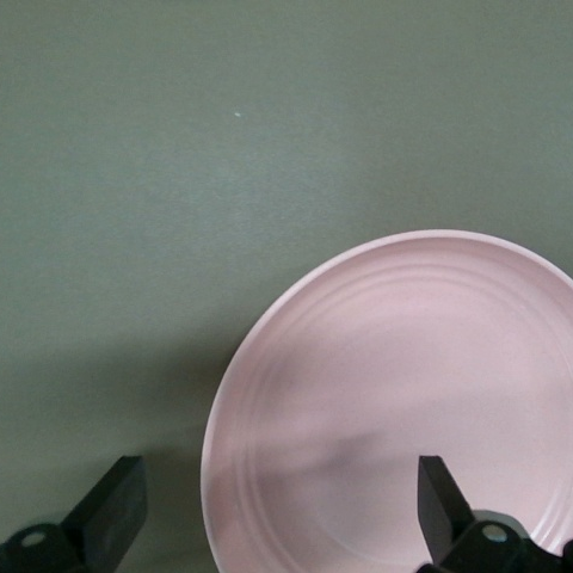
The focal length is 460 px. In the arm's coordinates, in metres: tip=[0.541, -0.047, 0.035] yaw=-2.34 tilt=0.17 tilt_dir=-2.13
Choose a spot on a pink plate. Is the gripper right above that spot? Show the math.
Pink plate: at (439, 394)
Spot straight below the gripper: (274, 430)
Gap right in the image ≈ 0.079 m
Gap up in the image ≈ 0.011 m
Image right, in the arm's axes = (cos(yaw), sin(yaw)) = (cos(-2.34), sin(-2.34)) = (-0.696, -0.718)
Image up, in the arm's axes = (-sin(yaw), cos(yaw)) = (0.718, -0.696)
Move = gap right × image right + gap up × image up = 0.079 × (-0.696, -0.718) + 0.011 × (0.718, -0.696) = (-0.047, -0.064) m
New position = tip + move = (0.541, -0.047) + (-0.047, -0.064) = (0.494, -0.111) m
Length of the move = √((-0.047)² + (-0.064)²) = 0.079 m
Lined up (within 0.02 m)? 0.079 ≥ 0.02, so no
